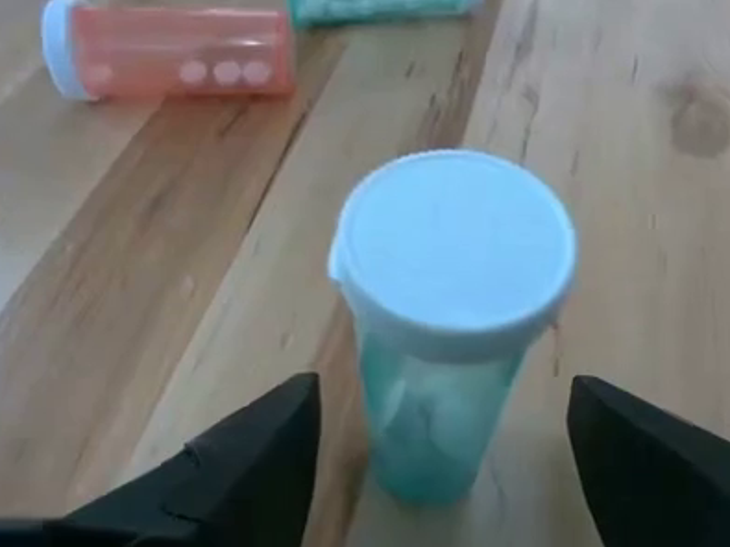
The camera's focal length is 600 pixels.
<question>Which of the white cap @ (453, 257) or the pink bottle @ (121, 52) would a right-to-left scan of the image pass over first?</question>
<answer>The white cap</answer>
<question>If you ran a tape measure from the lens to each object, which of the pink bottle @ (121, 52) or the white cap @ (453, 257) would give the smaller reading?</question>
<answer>The white cap</answer>
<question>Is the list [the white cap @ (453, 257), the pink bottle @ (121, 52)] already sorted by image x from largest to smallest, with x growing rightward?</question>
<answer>Yes</answer>
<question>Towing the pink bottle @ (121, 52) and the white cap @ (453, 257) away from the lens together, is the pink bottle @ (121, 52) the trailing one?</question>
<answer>No</answer>
